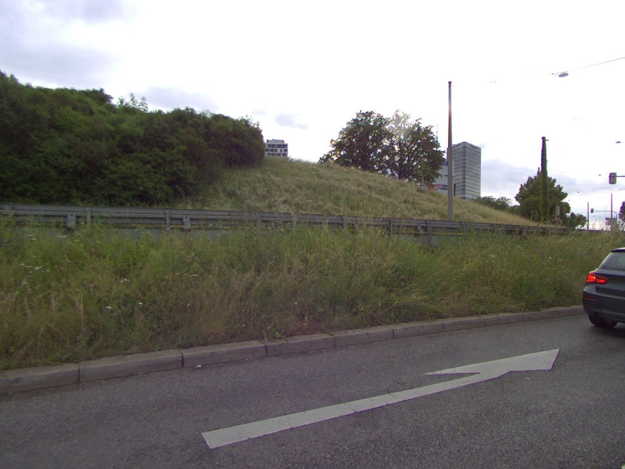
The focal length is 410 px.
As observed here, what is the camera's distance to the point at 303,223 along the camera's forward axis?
827 cm

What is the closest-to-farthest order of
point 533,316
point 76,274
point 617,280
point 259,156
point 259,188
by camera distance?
point 76,274 → point 617,280 → point 533,316 → point 259,188 → point 259,156

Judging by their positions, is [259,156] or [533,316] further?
[259,156]

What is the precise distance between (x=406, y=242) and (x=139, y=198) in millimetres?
18311

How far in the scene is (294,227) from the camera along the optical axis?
304 inches

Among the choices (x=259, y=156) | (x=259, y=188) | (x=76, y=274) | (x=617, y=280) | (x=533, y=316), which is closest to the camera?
(x=76, y=274)

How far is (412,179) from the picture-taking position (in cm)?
4850

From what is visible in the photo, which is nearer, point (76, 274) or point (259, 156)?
point (76, 274)

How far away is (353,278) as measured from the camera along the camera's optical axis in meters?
6.77

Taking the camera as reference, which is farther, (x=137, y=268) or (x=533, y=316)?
(x=533, y=316)

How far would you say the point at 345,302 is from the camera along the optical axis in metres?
6.49

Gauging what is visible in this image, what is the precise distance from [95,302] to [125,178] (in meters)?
18.0

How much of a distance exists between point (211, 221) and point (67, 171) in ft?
55.3

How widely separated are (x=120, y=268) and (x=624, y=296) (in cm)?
760

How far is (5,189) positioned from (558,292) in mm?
22101

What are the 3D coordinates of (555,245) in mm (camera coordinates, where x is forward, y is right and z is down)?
(10911, 6466, 293)

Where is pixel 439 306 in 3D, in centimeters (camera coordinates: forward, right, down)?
(683, 213, 116)

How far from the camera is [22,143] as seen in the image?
63.9 ft

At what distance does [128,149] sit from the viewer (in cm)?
2384

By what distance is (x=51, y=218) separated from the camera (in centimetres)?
698

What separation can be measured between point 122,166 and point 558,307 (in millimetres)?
19799

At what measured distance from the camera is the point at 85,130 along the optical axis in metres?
21.1

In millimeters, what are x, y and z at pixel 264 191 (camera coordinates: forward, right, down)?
(28029, -3326, -2875)
